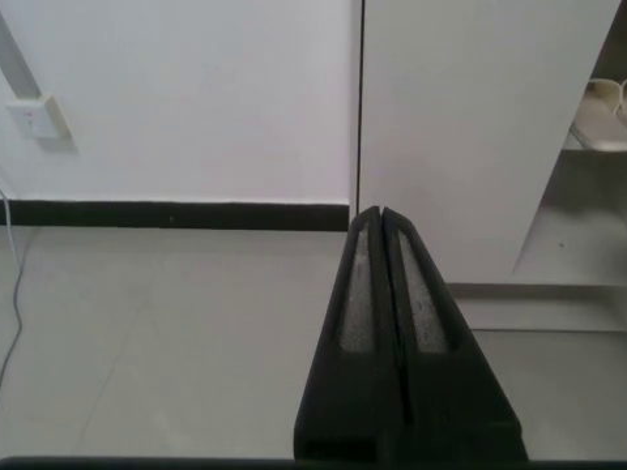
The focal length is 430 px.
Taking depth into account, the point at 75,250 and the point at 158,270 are 199 mm apart.
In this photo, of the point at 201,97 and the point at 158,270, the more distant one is the point at 158,270.
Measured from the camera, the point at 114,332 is 783 mm away.
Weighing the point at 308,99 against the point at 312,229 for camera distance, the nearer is the point at 308,99.
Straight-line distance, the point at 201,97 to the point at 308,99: 183 mm.
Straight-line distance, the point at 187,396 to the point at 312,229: 407 mm.
